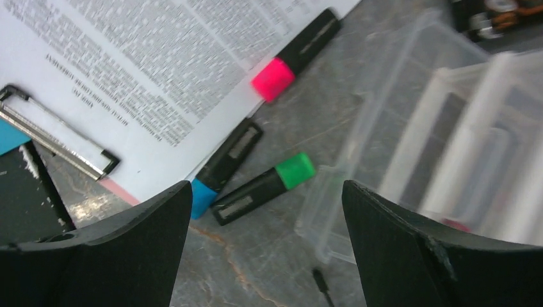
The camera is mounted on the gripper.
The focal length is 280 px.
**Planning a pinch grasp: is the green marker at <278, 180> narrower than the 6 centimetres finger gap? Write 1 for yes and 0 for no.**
1

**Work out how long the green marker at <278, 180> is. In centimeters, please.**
10.6 centimetres

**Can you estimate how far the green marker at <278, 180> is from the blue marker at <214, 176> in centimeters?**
6.1 centimetres

